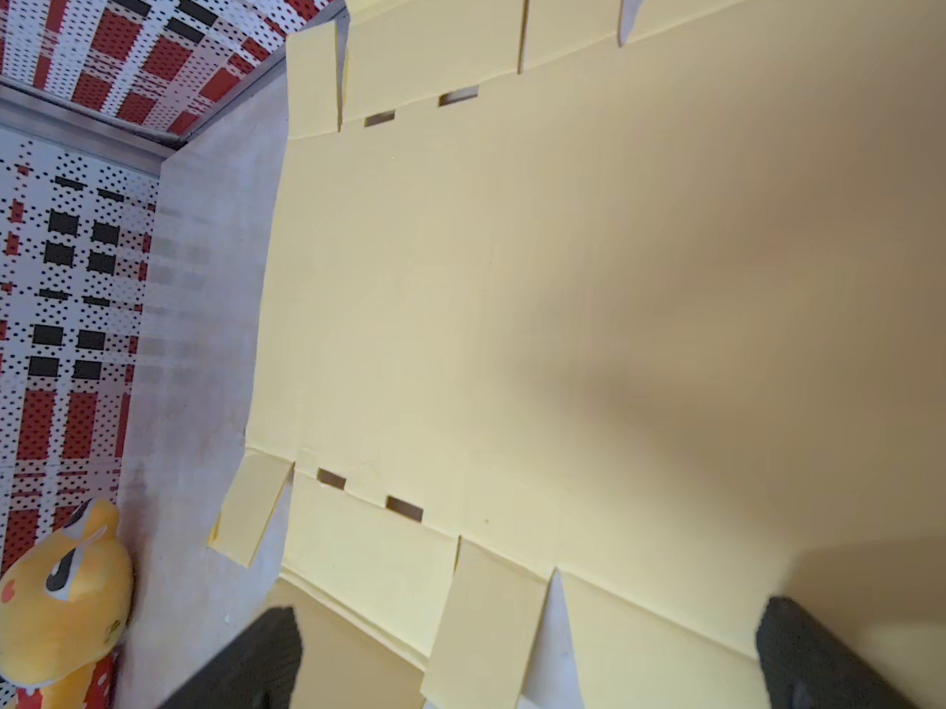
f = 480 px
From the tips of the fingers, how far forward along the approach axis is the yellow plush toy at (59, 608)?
0.183 meters from the fingertips.

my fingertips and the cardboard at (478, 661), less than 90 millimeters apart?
Yes.

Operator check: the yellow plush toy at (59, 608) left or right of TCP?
Should be left.

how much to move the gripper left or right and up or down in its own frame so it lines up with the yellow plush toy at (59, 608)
Move the gripper 0.341 meters to the left and 0.225 meters down.

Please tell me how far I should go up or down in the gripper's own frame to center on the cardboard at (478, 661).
The gripper's vertical error to the cardboard at (478, 661), expressed in its own frame, is 0.052 meters down.

